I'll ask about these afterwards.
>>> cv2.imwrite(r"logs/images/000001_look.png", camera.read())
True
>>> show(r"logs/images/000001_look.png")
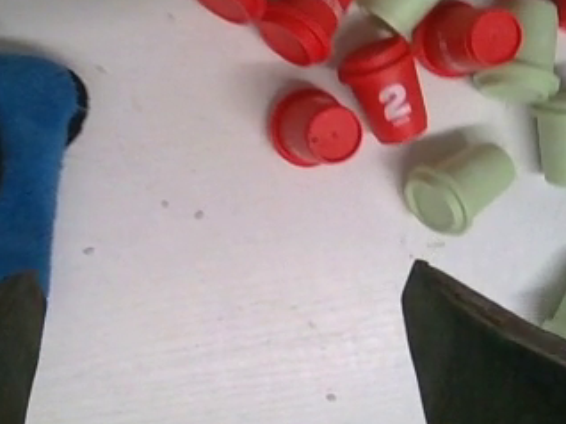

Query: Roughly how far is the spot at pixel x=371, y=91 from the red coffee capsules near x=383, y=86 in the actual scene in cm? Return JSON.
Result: {"answer_cm": 0.6}
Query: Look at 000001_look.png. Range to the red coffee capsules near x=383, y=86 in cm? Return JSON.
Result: {"answer_cm": 31.4}
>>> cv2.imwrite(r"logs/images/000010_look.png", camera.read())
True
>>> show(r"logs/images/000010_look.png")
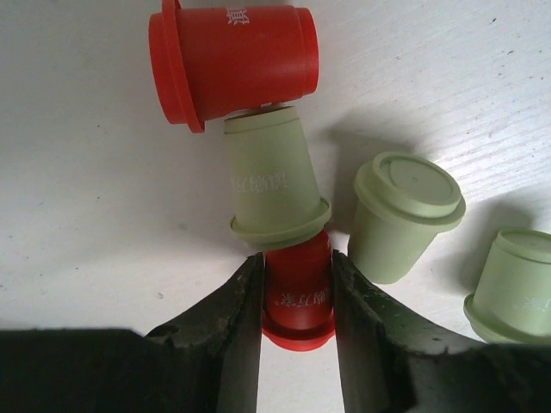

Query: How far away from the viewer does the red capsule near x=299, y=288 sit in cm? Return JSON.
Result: {"answer_cm": 12.7}
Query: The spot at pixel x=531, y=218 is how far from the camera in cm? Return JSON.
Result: {"answer_cm": 13.8}
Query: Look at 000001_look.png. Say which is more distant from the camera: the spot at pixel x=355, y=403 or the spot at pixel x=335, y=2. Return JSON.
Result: {"answer": "spot at pixel x=355, y=403"}
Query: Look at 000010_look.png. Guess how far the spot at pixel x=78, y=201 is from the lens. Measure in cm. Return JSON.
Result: {"answer_cm": 14.2}
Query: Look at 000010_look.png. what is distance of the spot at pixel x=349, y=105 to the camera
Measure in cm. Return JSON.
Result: {"answer_cm": 11.8}
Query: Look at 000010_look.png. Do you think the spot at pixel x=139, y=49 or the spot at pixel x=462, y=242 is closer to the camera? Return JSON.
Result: {"answer": "spot at pixel x=139, y=49"}
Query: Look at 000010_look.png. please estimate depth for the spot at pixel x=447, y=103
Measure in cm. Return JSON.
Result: {"answer_cm": 11.6}
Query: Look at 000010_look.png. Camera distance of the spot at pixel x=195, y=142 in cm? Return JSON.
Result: {"answer_cm": 12.7}
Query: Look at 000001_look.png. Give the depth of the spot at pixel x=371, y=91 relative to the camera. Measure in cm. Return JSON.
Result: {"answer_cm": 31.6}
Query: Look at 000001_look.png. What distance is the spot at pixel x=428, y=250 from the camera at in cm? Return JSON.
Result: {"answer_cm": 36.5}
